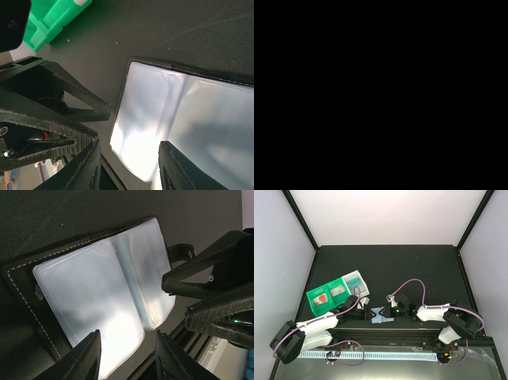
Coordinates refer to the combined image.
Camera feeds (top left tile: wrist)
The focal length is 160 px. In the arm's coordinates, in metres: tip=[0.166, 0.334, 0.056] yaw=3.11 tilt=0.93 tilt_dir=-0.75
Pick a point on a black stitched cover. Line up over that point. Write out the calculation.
Black stitched cover: pixel (180, 116)
Where the gripper would land: (172, 139)
Gap right in the picture: about 0.008 m
Gap up in the picture: about 0.019 m
Picture right, in the arm's axes = (cos(yaw), sin(yaw)) = (cos(3.11), sin(3.11)) = (-1.000, 0.032)
Picture up, in the arm's axes = (-sin(yaw), cos(yaw)) = (-0.032, -1.000)
Move = gap right * picture right + gap up * picture up = 0.008 * (-1.000, 0.032) + 0.019 * (-0.032, -1.000) = (-0.009, -0.019) m
Goal = tip + move = (0.166, 0.334) + (-0.009, -0.019) = (0.157, 0.315) m
Length of the move = sqrt((-0.009)^2 + (-0.019)^2) = 0.021 m
Lined up already (within 0.02 m)? 0.021 >= 0.02, so no
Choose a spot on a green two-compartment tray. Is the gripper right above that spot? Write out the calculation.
Green two-compartment tray: pixel (55, 15)
Where the gripper would land: (172, 139)
Gap right in the picture: about -0.175 m
Gap up in the picture: about 0.177 m
Picture right, in the arm's axes = (cos(yaw), sin(yaw)) = (cos(3.11), sin(3.11)) = (-1.000, 0.032)
Picture up, in the arm's axes = (-sin(yaw), cos(yaw)) = (-0.032, -1.000)
Move = gap right * picture right + gap up * picture up = -0.175 * (-1.000, 0.032) + 0.177 * (-0.032, -1.000) = (0.169, -0.183) m
Goal = tip + move = (0.166, 0.334) + (0.169, -0.183) = (0.335, 0.151) m
Length of the move = sqrt(0.169^2 + (-0.183)^2) = 0.249 m
Lined up (within 0.02 m)? 0.249 >= 0.02, so no
